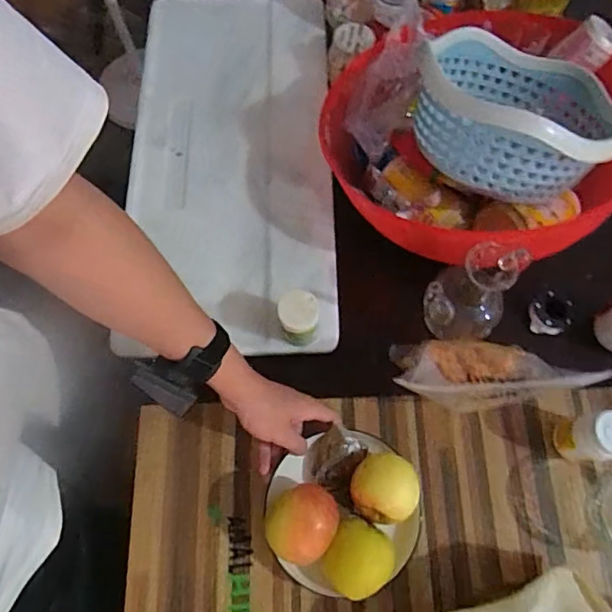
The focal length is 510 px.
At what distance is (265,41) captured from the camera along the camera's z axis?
86.2 centimetres

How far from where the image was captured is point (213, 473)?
620 mm

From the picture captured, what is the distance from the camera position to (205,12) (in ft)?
2.89

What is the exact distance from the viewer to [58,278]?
0.40 meters

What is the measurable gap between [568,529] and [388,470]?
0.24m

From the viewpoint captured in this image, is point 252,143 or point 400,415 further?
point 252,143

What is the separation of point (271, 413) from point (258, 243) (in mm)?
275

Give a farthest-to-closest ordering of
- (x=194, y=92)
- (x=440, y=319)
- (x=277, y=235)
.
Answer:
(x=194, y=92), (x=277, y=235), (x=440, y=319)

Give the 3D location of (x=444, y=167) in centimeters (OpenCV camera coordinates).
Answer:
(16.4, -16.4, 59.9)

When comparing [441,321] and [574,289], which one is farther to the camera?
[574,289]

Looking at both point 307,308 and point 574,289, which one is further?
point 574,289

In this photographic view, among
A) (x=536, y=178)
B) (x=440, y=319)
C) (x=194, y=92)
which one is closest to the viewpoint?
(x=536, y=178)

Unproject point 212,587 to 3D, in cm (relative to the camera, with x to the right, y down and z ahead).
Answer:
(-10.5, 31.5, 57.8)

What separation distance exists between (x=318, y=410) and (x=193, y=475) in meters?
0.18

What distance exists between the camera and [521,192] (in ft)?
1.87

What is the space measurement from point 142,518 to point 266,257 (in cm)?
36.3

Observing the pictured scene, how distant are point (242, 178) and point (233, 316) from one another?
21.9 cm

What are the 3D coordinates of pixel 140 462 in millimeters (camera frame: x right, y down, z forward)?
(-202, 191, 630)

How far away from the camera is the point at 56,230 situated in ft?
1.18

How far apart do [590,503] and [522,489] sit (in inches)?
3.04

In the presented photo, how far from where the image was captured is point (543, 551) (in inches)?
23.04

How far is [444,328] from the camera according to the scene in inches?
25.02

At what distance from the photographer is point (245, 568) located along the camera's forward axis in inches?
22.94
